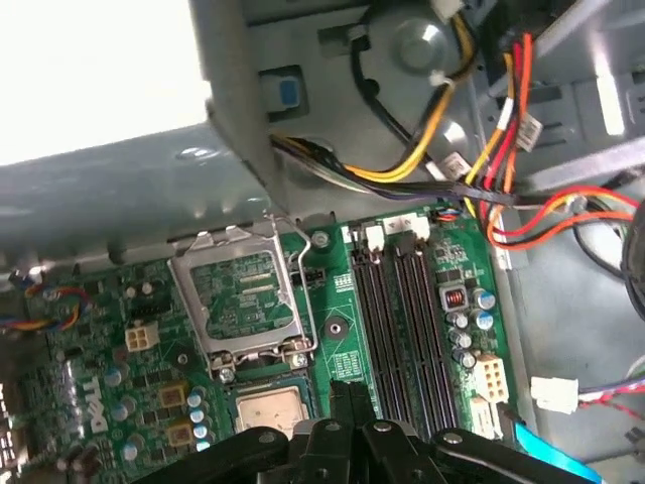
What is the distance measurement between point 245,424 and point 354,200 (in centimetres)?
11.9

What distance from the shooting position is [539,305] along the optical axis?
0.692 feet

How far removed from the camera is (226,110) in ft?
0.21

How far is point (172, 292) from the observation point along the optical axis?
19.0 centimetres

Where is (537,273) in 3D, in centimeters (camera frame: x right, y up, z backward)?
(11.4, -1.4, -21.1)

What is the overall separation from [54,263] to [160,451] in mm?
102

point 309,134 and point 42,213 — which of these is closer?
point 42,213

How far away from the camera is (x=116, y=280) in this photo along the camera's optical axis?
187mm

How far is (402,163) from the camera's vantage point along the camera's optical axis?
0.15 meters

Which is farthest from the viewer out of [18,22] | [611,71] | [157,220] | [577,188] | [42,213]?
[611,71]

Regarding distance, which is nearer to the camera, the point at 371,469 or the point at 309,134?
the point at 371,469

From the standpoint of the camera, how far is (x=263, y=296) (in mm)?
191

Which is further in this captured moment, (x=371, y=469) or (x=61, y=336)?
(x=61, y=336)

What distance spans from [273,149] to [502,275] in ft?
0.43

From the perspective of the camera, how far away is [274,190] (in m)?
0.14

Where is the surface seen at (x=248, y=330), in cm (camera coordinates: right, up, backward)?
(-3.6, -4.0, -19.1)

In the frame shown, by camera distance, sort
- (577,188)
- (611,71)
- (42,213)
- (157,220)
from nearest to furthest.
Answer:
(42,213) → (157,220) → (577,188) → (611,71)

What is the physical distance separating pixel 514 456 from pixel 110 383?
0.572 feet

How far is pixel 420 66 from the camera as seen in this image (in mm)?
204

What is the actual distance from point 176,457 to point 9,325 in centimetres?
9.7

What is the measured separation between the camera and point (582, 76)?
7.59 inches

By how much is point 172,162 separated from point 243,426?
15.4 centimetres

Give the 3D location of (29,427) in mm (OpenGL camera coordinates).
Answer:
(-139, -85, -187)
